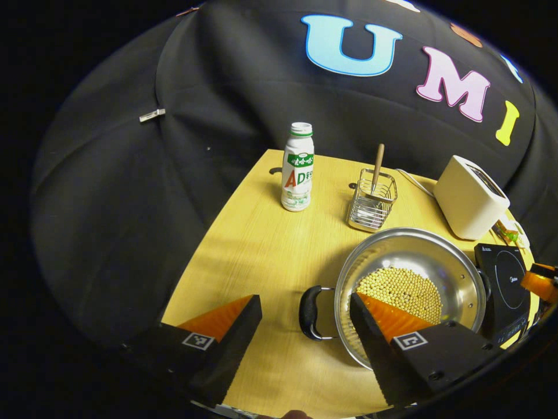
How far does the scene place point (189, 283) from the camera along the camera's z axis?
0.268 m

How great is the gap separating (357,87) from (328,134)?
9.04 inches

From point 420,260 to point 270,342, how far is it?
0.300m

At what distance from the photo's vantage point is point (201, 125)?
605 millimetres

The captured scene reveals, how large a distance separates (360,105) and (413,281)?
24.19 inches

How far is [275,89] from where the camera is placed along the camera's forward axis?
505 mm

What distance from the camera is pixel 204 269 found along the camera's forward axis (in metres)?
0.293

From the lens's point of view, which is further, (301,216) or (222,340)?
(301,216)

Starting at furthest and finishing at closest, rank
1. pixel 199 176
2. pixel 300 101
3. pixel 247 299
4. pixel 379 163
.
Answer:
pixel 199 176 → pixel 300 101 → pixel 379 163 → pixel 247 299

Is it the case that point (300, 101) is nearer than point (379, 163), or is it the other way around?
point (379, 163)

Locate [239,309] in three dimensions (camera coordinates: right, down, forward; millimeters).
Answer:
(-32, 82, 117)

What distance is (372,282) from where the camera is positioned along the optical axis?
0.260 m

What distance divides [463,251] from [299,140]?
495 millimetres

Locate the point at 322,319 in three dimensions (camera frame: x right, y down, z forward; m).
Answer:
(0.057, 0.183, 0.225)

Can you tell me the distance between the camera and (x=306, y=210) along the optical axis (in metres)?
0.405

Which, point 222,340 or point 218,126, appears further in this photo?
point 218,126

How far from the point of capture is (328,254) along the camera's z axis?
320mm

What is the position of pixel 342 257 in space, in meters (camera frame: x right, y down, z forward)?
(0.111, 0.098, 0.314)

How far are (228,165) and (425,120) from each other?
805 millimetres

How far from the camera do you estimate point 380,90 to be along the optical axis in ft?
1.435

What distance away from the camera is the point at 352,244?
13.14 inches

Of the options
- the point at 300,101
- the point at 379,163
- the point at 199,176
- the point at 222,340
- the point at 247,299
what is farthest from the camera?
the point at 199,176

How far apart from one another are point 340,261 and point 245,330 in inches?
9.62
